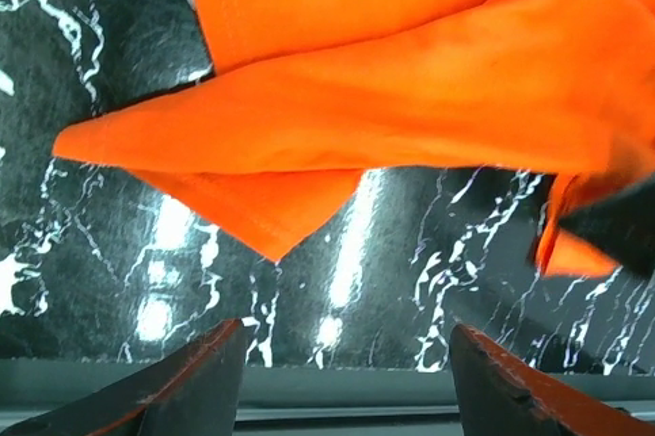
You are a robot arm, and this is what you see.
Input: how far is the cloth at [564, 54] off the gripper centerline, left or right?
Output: Right by 12.2 centimeters
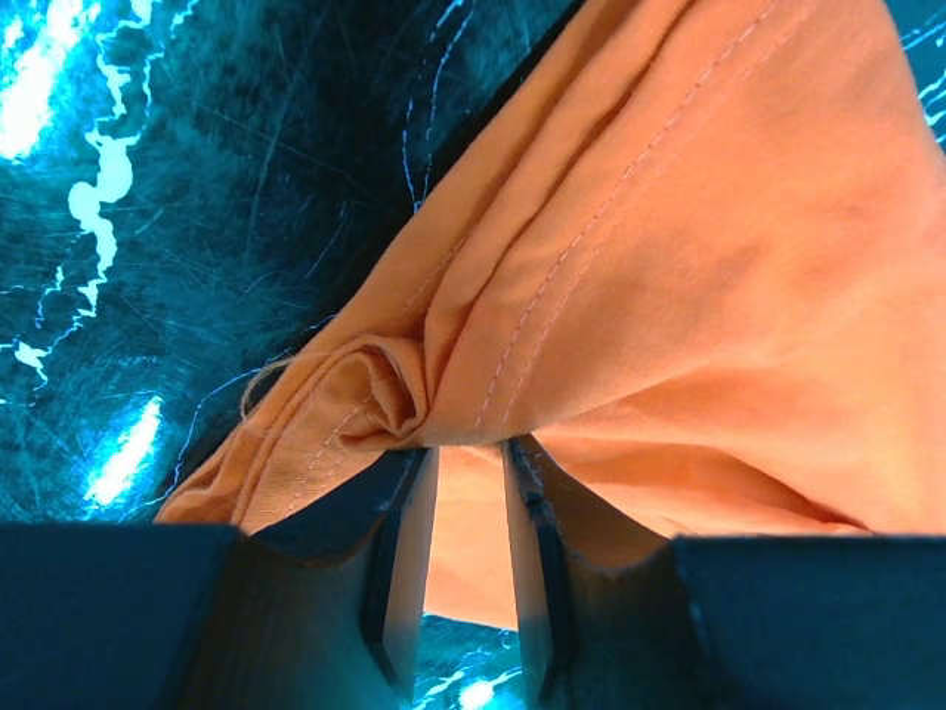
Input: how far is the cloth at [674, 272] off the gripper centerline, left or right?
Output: Right by 4.5 centimeters
